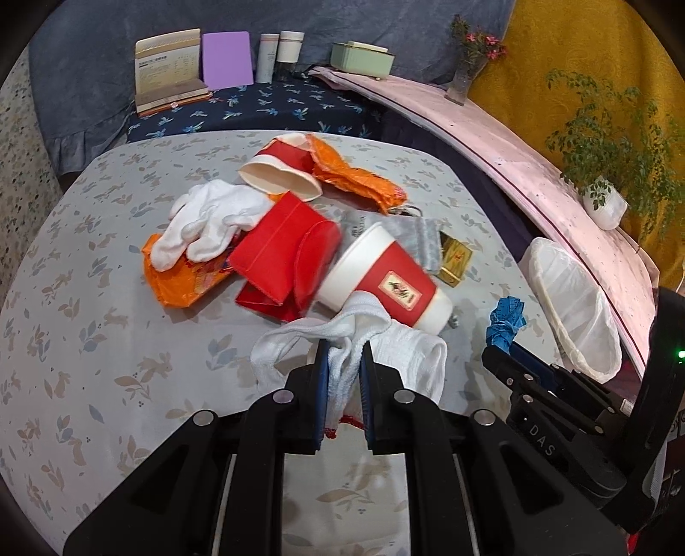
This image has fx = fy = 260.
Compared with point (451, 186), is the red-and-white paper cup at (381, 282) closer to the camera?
Yep.
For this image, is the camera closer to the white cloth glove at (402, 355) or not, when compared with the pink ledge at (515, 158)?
Yep.
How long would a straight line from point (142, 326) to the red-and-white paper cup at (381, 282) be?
18.1 centimetres.
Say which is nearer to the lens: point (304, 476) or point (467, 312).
Point (304, 476).
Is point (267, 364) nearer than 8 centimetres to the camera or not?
Nope.
